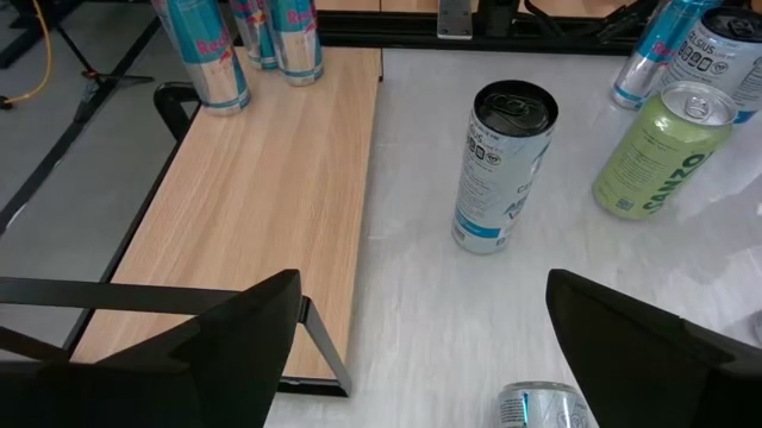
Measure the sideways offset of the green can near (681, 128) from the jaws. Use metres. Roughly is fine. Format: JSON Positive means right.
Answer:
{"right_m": 0.22}
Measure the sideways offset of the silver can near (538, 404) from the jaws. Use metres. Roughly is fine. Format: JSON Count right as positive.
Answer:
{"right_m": 0.09}
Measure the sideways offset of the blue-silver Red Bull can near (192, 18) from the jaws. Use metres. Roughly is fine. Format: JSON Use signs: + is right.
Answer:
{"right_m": -0.18}
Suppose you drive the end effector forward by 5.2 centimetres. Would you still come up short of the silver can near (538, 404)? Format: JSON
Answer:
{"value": true}
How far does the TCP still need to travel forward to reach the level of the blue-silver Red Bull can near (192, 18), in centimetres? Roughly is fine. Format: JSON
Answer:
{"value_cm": 28}
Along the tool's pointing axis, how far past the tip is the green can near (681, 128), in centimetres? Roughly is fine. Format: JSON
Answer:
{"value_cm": 21}
